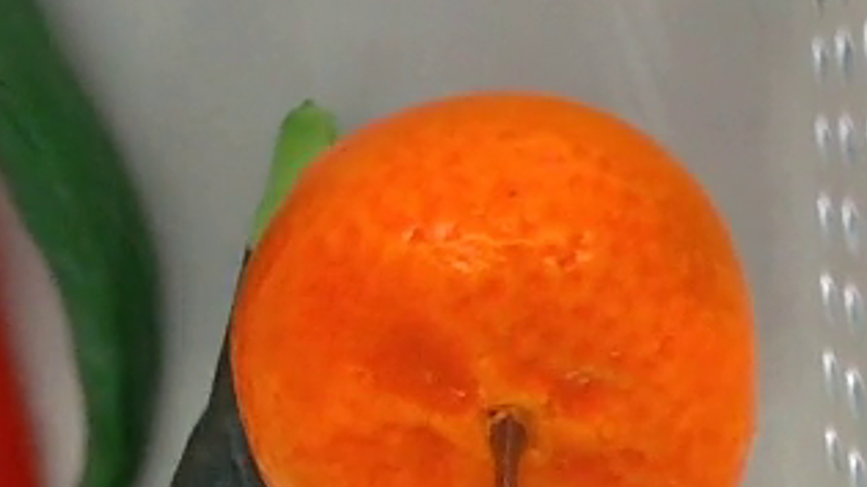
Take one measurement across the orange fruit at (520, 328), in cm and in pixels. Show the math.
True span: about 5.7 cm
Edges: (231, 336), (752, 323)
Span in pixels = sqrt((752 - 231)^2 + (336 - 323)^2) = 521 px
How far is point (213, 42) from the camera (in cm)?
22.9
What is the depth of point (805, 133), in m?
0.22
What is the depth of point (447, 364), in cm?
10.7
